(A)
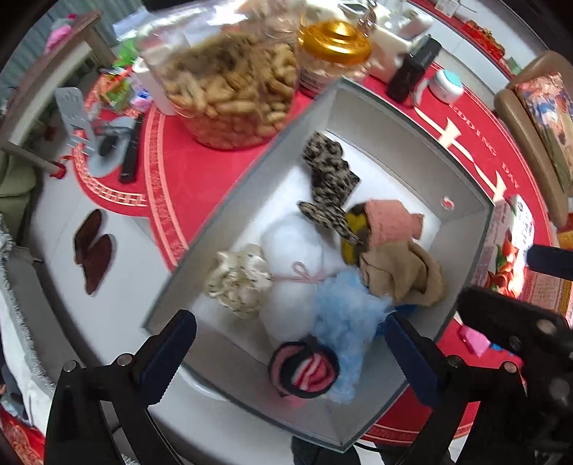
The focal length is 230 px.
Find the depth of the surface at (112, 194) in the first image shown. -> 34 centimetres
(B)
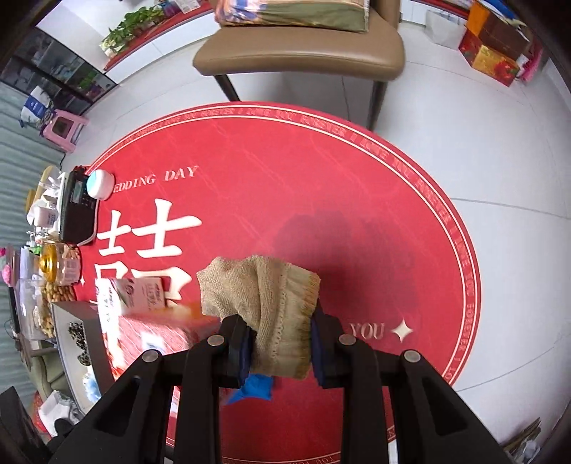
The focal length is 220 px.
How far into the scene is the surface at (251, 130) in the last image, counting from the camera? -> 29 centimetres
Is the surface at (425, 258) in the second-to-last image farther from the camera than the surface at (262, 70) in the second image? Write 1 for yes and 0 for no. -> 0
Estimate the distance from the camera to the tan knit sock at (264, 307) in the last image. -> 9 centimetres
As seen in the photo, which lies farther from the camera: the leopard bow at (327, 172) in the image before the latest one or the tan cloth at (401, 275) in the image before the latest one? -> the leopard bow
